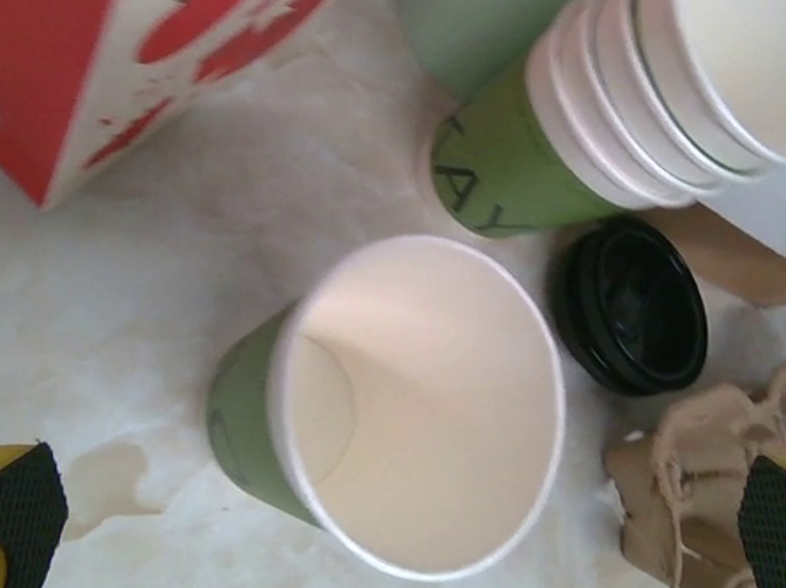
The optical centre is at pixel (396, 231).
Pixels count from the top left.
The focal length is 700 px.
Q: Estimate the camera-relative 3D coordinates of the cup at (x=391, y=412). Units: inches. Axes: x right, y down, z forward.
A: (-0.1, 2.7, 10.4)
Q: Along the camera's axes (x right, y down, z forward), how many inches is the black plastic lid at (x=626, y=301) from the gripper's fingertips in x, in y, and in z? Make each value positive if it lies on that axis's positive side of the fingertips.
A: (4.7, 0.1, 10.6)
